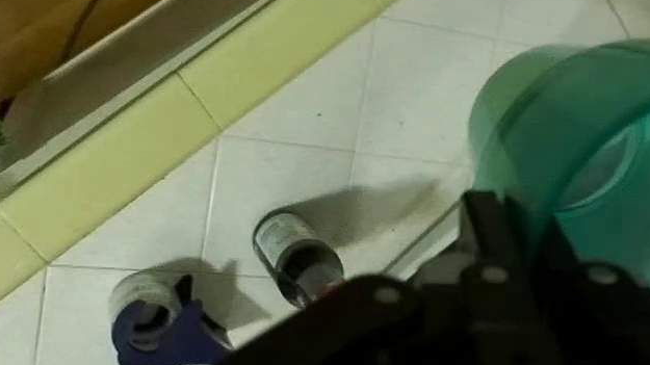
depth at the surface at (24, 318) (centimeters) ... 56
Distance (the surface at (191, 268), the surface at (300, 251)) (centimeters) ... 11
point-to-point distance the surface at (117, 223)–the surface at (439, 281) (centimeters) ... 46
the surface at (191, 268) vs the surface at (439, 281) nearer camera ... surface at (439, 281)
